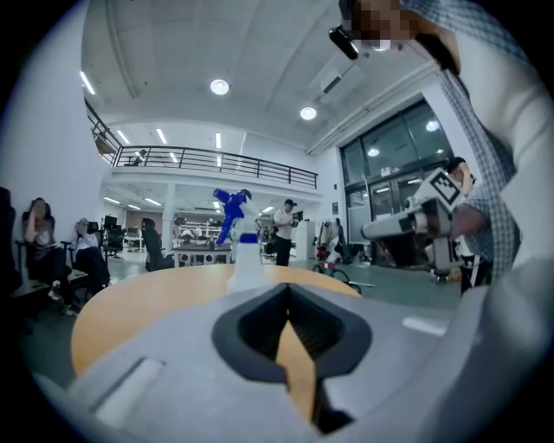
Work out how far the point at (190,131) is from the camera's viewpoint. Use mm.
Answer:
3583 millimetres
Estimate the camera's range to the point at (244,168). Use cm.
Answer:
378.1 centimetres
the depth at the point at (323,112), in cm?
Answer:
329.3 centimetres
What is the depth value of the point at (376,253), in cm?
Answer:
264.9 centimetres
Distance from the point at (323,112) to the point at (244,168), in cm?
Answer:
308.8 centimetres
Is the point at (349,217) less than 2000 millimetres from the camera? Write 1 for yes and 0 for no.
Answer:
0
